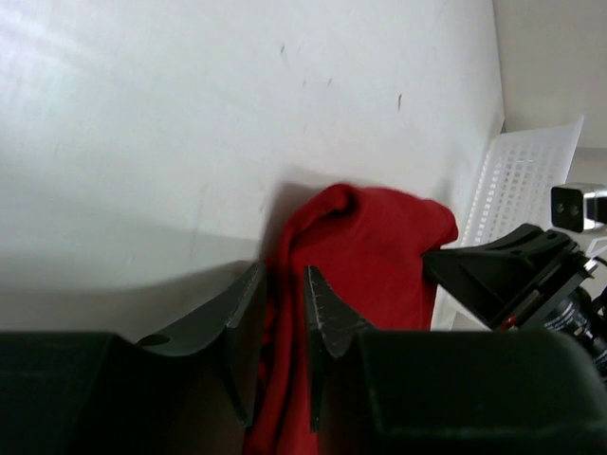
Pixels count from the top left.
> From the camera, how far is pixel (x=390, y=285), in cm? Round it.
roughly 27 cm
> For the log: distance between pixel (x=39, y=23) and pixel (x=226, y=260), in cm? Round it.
roughly 9 cm
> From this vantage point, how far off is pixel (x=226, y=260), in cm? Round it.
roughly 14 cm
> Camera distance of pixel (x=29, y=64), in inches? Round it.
roughly 3 in
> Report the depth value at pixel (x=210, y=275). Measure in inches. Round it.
roughly 5 in
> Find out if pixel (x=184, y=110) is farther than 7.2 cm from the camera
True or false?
true
